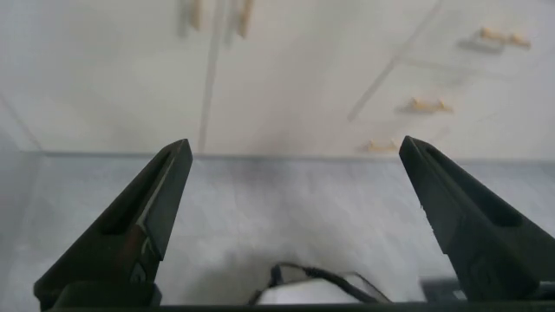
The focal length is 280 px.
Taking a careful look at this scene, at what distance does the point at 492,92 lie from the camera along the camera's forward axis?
82.3 cm

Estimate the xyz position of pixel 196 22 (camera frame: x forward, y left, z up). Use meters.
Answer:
(0.476, 0.134, 0.236)

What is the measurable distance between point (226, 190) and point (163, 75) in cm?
46.6

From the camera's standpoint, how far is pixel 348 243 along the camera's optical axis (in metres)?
0.981

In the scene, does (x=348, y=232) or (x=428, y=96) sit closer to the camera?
(x=428, y=96)

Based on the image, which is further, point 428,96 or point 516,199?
point 516,199

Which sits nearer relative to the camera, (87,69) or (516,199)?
(87,69)

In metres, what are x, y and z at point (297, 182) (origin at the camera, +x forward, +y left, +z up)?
(1.043, -0.084, -0.081)

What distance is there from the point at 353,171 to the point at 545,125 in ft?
2.474

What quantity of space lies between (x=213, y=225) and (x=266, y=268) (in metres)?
0.209

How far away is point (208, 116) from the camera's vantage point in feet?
2.337

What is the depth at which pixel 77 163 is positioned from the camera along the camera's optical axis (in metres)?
0.840

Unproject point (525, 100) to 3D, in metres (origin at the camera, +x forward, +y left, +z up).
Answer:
(0.895, -0.815, 0.197)

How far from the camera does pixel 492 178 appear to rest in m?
1.381

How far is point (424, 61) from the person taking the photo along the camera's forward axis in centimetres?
66.0

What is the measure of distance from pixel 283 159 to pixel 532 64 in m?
0.788

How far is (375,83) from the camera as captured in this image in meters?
0.702

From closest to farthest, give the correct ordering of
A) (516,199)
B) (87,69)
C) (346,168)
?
(87,69) < (346,168) < (516,199)

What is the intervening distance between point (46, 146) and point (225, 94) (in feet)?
1.589

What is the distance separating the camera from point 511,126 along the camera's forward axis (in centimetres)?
102.9

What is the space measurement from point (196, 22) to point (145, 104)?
0.254 metres

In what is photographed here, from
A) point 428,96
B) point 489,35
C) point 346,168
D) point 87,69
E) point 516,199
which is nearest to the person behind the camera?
point 87,69

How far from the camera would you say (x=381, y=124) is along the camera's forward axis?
868mm
